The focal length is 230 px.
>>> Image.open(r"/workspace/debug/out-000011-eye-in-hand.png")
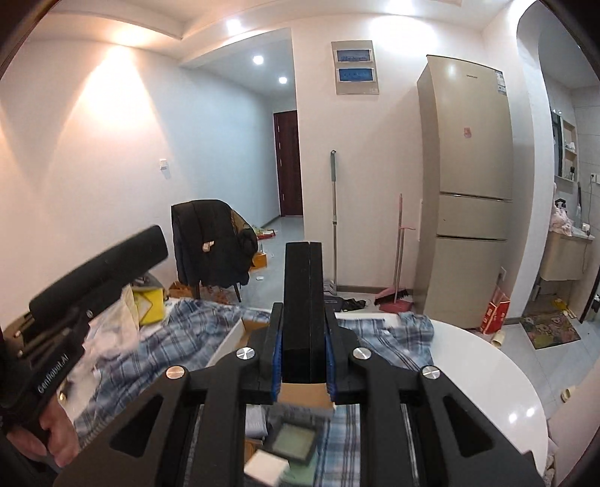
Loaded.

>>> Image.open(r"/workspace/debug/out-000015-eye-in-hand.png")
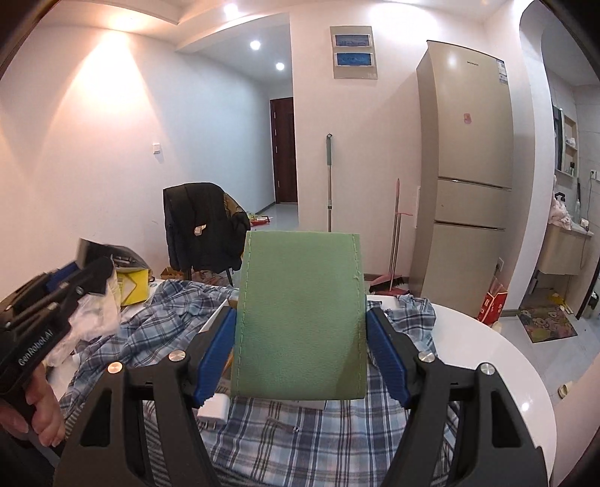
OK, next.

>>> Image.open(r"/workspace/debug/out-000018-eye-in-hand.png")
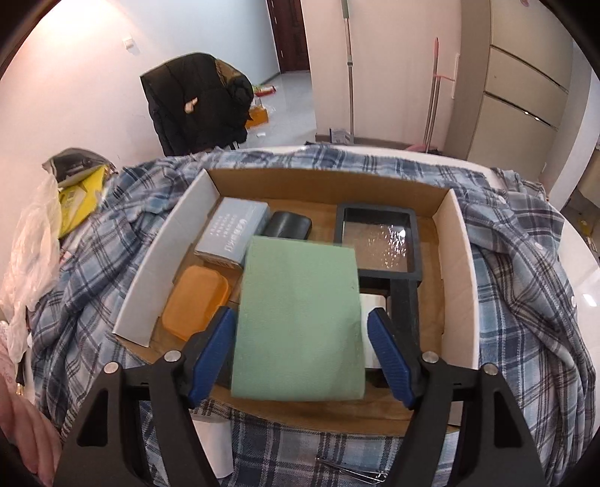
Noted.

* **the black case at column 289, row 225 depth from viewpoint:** 0.192 meters
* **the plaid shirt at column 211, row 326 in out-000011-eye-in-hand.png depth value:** 0.518 meters
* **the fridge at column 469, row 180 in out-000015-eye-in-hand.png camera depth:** 0.956 meters
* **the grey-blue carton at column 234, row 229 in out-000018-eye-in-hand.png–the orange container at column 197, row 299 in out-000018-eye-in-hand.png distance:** 0.067 meters
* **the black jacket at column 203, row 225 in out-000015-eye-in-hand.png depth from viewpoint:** 1.498 meters
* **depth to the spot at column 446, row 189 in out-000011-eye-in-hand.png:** 1.040 meters
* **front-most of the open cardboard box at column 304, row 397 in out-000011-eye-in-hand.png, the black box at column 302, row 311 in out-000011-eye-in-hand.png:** the black box
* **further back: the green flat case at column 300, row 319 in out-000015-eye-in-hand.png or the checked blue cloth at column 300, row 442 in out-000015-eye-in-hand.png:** the checked blue cloth
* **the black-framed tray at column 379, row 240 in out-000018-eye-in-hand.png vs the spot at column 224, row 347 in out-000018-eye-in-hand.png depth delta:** 0.081 meters
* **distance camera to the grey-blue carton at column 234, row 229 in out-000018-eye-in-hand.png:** 0.188 meters
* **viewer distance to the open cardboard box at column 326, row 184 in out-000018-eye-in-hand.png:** 0.196 meters
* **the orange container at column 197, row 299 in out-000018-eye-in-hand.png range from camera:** 0.157 meters
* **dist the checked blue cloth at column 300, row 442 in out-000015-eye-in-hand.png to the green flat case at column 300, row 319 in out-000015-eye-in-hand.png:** 0.243 meters
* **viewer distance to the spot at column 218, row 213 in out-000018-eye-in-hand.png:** 0.200 meters
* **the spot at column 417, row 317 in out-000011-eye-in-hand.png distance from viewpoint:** 0.498 meters
